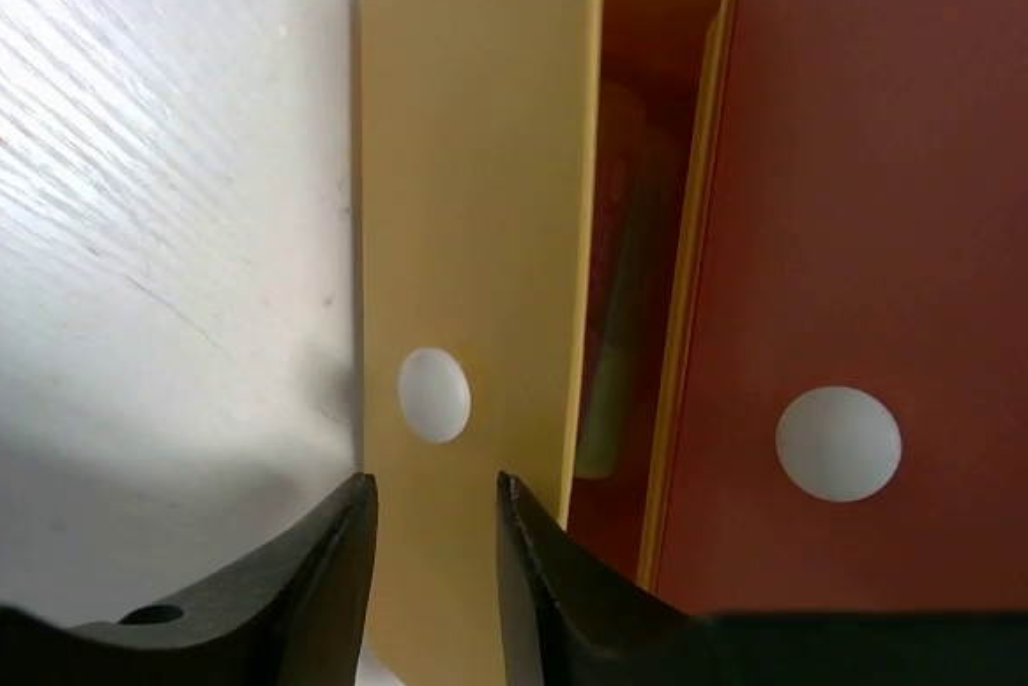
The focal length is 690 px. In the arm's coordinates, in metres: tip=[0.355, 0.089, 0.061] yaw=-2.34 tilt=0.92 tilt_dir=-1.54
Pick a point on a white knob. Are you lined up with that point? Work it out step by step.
White knob: pixel (431, 395)
Going straight down, the gripper lands at: (313, 436)
Error right in the image: about 0.009 m
Error up in the image: about 0.018 m
Image right, in the arm's axes = (cos(yaw), sin(yaw)) = (cos(-2.34), sin(-2.34)) = (-0.696, -0.718)
Image up, in the arm's axes = (-sin(yaw), cos(yaw)) = (0.718, -0.696)
Move = error right * image right + error up * image up = 0.009 * (-0.696, -0.718) + 0.018 * (0.718, -0.696) = (0.007, -0.019) m
New position = tip + move = (0.355, 0.089) + (0.007, -0.019) = (0.362, 0.070) m
Distance to move = sqrt(0.007^2 + (-0.019)^2) = 0.02025 m
Lined up (within 0.02 m)? 0.02025 >= 0.02, so no
